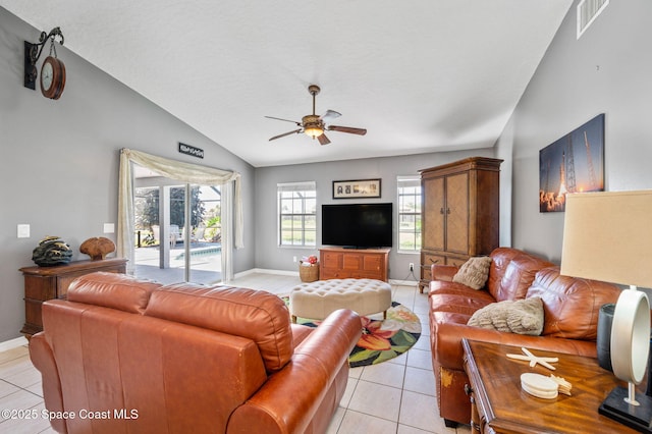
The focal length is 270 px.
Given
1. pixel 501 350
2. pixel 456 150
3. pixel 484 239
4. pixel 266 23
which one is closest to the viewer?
pixel 501 350

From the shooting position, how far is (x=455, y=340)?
1.51 meters

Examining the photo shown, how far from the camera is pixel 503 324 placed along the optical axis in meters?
1.56

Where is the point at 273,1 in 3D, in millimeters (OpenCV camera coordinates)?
(-444, -1822, 2268)

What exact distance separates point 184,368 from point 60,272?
8.95ft

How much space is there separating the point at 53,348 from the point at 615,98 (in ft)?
11.3

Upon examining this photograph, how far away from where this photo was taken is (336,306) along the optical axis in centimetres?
290

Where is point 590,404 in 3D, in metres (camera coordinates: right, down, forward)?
(0.88, 0.63, 0.90)

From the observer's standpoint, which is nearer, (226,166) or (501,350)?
(501,350)

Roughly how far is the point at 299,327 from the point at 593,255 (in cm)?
167

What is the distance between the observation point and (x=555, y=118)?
2406mm

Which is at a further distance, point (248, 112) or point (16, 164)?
point (248, 112)

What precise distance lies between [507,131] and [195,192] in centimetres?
536

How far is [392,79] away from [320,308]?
272 centimetres

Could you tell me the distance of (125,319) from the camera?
117 cm

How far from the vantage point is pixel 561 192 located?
88.4 inches

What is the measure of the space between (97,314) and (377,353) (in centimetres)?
227

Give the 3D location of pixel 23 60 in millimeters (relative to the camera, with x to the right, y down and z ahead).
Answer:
(-3188, -1651, 2830)

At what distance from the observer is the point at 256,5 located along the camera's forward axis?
2330mm

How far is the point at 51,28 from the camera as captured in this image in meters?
2.88

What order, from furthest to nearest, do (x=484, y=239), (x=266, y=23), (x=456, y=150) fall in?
(x=456, y=150), (x=484, y=239), (x=266, y=23)

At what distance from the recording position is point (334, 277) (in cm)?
521

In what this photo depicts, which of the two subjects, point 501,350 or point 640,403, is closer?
point 640,403
